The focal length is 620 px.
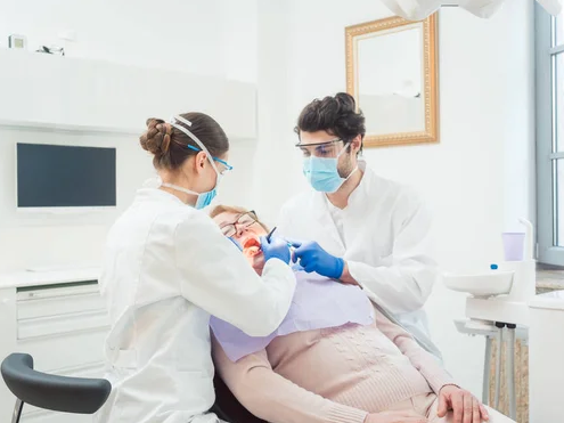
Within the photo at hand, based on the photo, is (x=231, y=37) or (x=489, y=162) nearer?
(x=489, y=162)

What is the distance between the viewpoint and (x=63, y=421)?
3.05 meters

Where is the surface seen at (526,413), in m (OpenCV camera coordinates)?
(1.11, 0.91, 2.83)

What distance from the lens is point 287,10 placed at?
425 cm

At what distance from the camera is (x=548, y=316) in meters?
1.65

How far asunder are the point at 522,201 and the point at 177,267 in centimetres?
234

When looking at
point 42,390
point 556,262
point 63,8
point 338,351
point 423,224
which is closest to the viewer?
point 42,390

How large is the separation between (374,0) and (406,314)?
2317 millimetres

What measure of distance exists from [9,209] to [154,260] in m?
2.38

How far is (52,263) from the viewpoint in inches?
140

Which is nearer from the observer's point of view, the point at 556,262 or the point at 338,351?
the point at 338,351

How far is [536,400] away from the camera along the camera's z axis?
1667 millimetres

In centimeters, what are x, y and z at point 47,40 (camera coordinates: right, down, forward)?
(-137, -100, 358)

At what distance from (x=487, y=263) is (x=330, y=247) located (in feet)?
4.41

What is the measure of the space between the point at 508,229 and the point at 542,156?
418 millimetres

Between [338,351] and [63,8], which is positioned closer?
[338,351]

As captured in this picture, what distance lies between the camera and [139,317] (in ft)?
4.55

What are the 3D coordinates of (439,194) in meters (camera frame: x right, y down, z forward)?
(0.86, -0.09, 3.41)

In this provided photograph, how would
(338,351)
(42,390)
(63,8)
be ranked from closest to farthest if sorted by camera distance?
1. (42,390)
2. (338,351)
3. (63,8)

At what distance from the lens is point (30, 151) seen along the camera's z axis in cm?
339

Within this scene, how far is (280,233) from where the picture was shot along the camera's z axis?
2315 millimetres

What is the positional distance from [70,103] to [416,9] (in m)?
2.37

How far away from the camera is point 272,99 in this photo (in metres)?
4.16
